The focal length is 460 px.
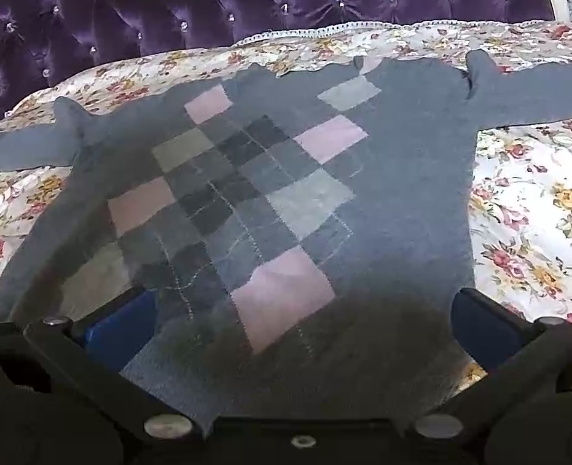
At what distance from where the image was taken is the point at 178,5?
0.719 metres

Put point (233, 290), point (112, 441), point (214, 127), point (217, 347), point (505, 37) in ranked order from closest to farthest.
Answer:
point (112, 441), point (217, 347), point (233, 290), point (214, 127), point (505, 37)

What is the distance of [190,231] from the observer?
0.312 meters

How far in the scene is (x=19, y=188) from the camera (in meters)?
0.441

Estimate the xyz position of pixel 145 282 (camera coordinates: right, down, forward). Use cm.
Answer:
(-8.7, 3.2, 27.5)

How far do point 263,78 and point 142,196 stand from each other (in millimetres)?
247

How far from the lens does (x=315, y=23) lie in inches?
27.07

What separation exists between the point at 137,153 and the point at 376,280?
0.289m

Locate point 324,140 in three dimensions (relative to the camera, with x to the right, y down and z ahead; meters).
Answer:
(0.033, -0.080, 0.388)

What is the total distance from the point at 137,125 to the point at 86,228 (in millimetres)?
186

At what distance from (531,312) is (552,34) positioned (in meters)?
0.508

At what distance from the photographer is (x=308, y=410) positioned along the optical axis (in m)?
0.191

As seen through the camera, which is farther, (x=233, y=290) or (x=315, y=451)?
(x=233, y=290)

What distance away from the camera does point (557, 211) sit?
0.293 m

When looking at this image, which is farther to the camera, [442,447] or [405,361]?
[405,361]

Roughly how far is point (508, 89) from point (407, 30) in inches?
10.24

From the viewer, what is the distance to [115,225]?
1.106 ft

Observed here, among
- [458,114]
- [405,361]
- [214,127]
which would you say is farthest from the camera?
[214,127]

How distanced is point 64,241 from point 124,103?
315 mm

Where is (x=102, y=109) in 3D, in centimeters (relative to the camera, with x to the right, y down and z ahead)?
(-25.5, -16.5, 57.8)

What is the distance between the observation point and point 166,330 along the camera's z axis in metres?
0.239

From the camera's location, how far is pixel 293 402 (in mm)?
196

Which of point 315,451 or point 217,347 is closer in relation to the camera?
point 315,451
